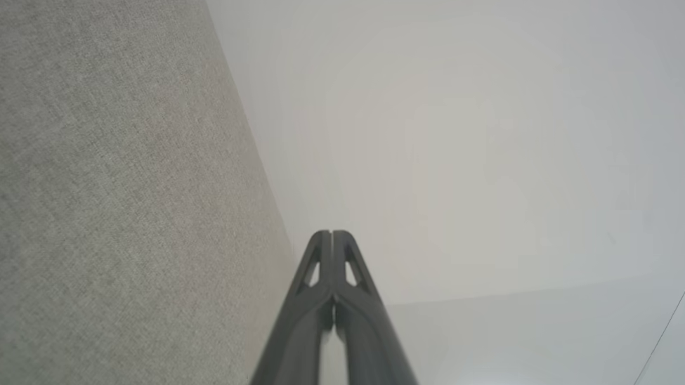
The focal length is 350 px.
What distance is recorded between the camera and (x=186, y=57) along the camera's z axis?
28.2 cm

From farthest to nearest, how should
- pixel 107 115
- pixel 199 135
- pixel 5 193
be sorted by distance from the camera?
pixel 199 135, pixel 107 115, pixel 5 193

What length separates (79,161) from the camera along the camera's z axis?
0.166 m

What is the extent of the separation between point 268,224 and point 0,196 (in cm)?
28.1

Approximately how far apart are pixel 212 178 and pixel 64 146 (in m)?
0.132

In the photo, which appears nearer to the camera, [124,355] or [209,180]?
[124,355]

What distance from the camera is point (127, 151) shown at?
0.198 metres

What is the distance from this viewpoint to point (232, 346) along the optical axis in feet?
0.909

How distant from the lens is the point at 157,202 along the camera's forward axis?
21.7 centimetres

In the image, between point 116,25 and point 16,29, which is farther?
point 116,25

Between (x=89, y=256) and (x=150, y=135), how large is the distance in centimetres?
8.7

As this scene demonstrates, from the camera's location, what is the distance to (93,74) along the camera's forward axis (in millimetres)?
180

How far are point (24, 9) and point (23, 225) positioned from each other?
9.9cm

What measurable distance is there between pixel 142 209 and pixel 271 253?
0.204m

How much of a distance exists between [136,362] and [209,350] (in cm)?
6.7

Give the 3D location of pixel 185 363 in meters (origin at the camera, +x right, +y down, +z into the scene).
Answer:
(-0.102, 0.112, 0.223)

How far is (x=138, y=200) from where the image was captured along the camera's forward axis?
20.0 centimetres

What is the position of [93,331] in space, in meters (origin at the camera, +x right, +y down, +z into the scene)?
(-0.121, 0.068, 0.163)

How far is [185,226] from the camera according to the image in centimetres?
24.2

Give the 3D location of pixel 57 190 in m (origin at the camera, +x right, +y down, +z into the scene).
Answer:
(-0.132, -0.001, 0.154)

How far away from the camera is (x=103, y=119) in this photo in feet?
0.604

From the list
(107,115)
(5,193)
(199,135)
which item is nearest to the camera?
(5,193)
